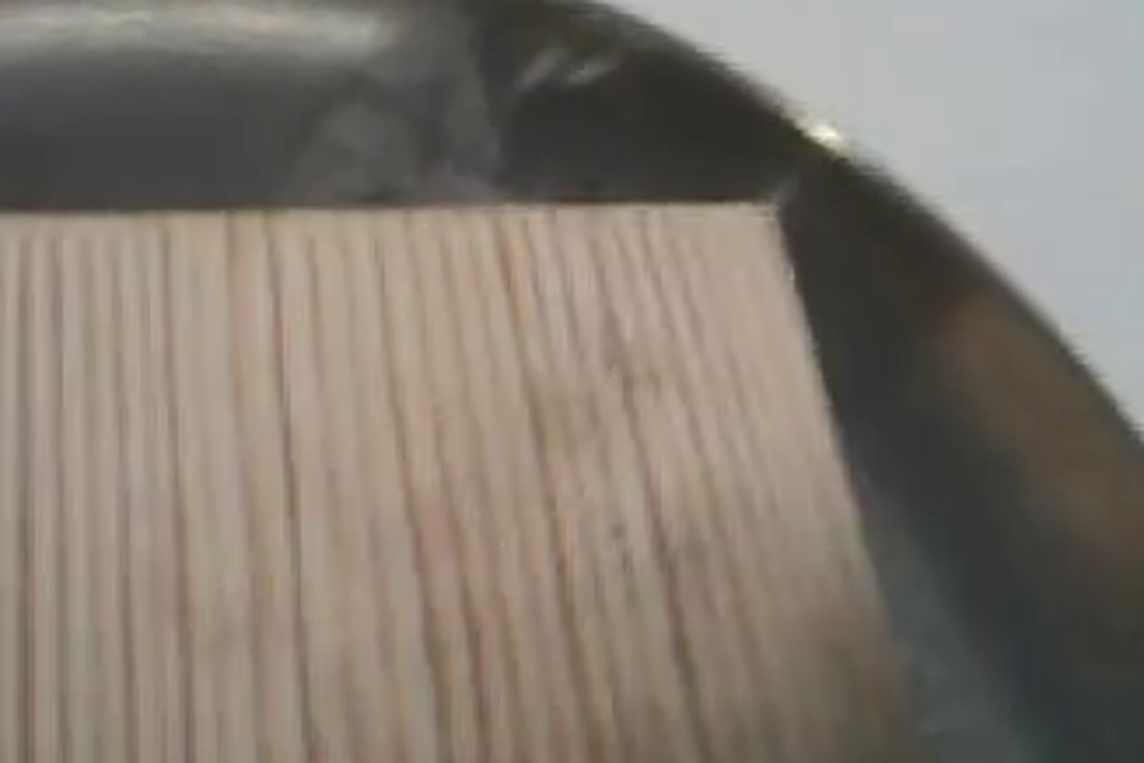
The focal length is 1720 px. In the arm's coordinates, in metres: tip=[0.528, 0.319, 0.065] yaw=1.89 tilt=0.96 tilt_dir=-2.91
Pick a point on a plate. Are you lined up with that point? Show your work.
Plate: pixel (22, 64)
Where the gripper would land if lowered vertically: (465, 652)
Gap right in the image ≈ -0.048 m
Gap up in the image ≈ 0.100 m
Image right, in the arm's axes = (cos(yaw), sin(yaw)) = (cos(1.89), sin(1.89)) = (-0.314, 0.949)
Image up, in the arm's axes = (-sin(yaw), cos(yaw)) = (-0.949, -0.314)
Move = gap right * image right + gap up * image up = -0.048 * (-0.314, 0.949) + 0.100 * (-0.949, -0.314) = (-0.080, -0.077) m
New position = tip + move = (0.528, 0.319) + (-0.080, -0.077) = (0.448, 0.242) m
Length of the move = sqrt((-0.080)^2 + (-0.077)^2) = 0.111 m
Lined up (within 0.02 m)? 0.111 >= 0.02, so no
